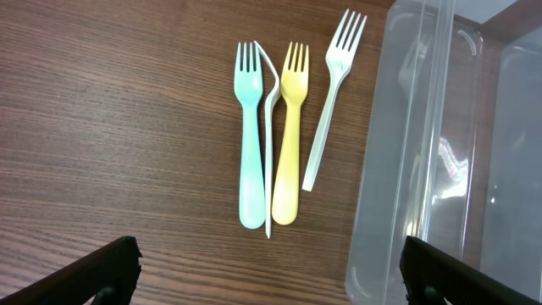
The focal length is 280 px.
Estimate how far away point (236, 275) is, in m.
0.226
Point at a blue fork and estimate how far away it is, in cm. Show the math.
Pixel: (249, 80)
Endpoints: (248, 57), (251, 228)
Apparent size = sqrt((251 - 248)**2 + (228 - 57)**2) = 171 px
Real size ~ 15.1 cm
Distance from the camera = focal length * real size / apparent size = 280 * 15.1 / 171 = 24.7 cm
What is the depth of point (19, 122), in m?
0.214
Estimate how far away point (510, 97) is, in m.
0.290
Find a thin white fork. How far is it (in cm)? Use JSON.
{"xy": [341, 51], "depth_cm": 26.1}
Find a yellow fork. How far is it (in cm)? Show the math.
Pixel: (294, 79)
Endpoints: (284, 225), (297, 43)
Apparent size = sqrt((297 - 284)**2 + (225 - 43)**2) = 182 px
Real size ~ 16.5 cm
Distance from the camera = focal length * real size / apparent size = 280 * 16.5 / 182 = 25.4 cm
